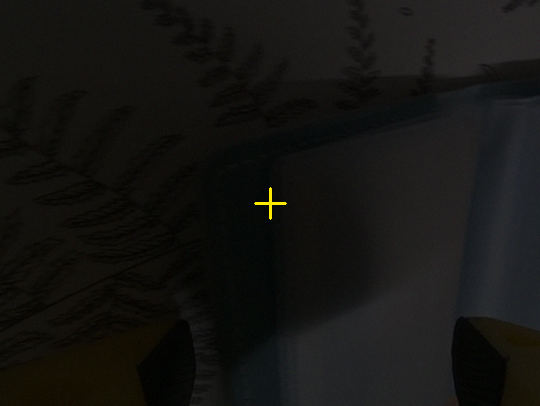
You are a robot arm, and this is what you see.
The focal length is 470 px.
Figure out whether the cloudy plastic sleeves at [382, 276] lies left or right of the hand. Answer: right
